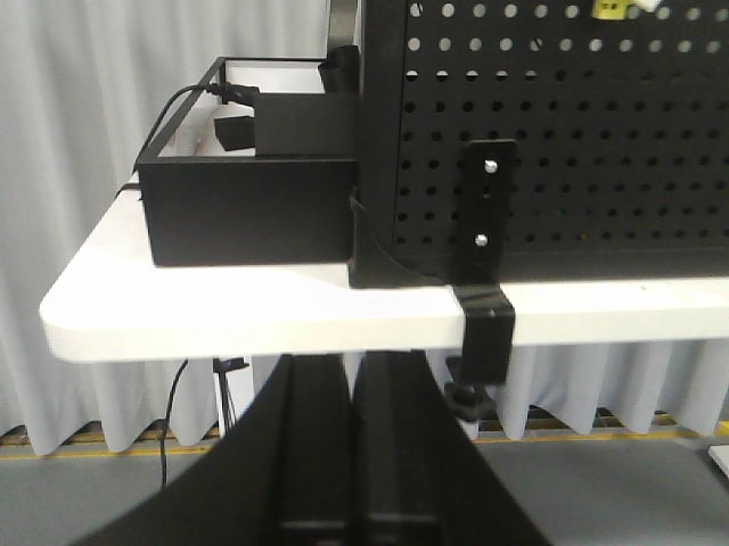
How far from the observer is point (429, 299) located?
13.58 inches

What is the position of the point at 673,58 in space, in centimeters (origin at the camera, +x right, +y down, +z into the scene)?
(17.2, -10.2, 30.2)

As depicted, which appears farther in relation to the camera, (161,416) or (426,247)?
(161,416)

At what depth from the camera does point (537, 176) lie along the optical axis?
1.067 ft

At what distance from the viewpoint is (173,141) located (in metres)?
0.42

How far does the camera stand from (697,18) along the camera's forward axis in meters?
0.29

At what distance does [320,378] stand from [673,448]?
1.56 m

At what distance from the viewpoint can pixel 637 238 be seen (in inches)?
13.74

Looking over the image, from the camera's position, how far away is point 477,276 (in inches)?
13.70

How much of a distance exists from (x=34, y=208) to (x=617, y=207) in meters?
1.07

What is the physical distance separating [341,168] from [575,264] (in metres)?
0.16

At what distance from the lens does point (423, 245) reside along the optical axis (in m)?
0.34

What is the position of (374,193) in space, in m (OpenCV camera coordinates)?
(0.013, -0.031, 0.323)

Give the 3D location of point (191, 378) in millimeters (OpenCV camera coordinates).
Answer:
(-358, 293, 1263)

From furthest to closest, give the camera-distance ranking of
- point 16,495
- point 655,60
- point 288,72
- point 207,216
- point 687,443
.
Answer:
point 687,443
point 16,495
point 288,72
point 207,216
point 655,60

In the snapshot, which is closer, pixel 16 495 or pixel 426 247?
pixel 426 247

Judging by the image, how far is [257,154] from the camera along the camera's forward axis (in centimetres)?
34.8

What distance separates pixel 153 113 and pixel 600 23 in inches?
34.35

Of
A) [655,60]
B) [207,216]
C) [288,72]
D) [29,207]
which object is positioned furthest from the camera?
[29,207]

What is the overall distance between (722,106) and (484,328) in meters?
0.18

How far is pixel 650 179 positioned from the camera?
331mm

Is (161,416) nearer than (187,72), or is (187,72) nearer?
(187,72)
